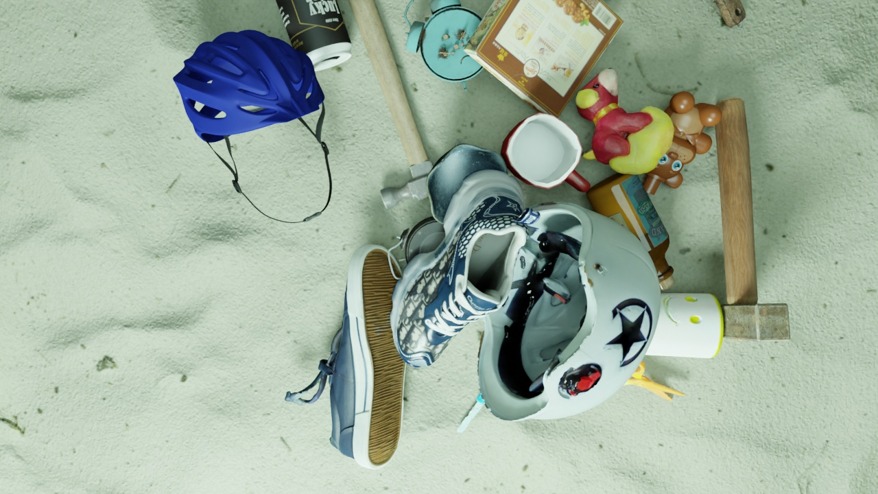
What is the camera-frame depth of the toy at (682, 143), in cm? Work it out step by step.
Edges: (690, 93), (652, 194)
Real size across the line of sight: about 13.6 cm
Apparent size = sqrt((690 - 652)^2 + (194 - 93)^2) = 108 px
Focal length: about 630 px
Distance = focal length * real size / apparent size = 630 * 13.6 / 108 = 79.3 cm
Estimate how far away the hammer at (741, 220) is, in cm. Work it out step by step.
Edges: (742, 100), (753, 339)
Real size across the line of sight: about 29.8 cm
Apparent size = sqrt((753 - 742)^2 + (339 - 100)^2) = 239 px
Distance = focal length * real size / apparent size = 630 * 29.8 / 239 = 78.6 cm
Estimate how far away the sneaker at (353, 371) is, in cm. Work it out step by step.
Edges: (364, 246), (375, 468)
Real size across the line of sight: about 29.6 cm
Apparent size = sqrt((375 - 364)^2 + (468 - 246)^2) = 222 px
Distance = focal length * real size / apparent size = 630 * 29.6 / 222 = 84.0 cm
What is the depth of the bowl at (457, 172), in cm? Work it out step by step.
Edges: (431, 210), (501, 157)
Real size across the line of sight: about 11.0 cm
Apparent size = sqrt((501 - 431)^2 + (210 - 157)^2) = 88 px
Distance = focal length * real size / apparent size = 630 * 11.0 / 88 = 78.8 cm
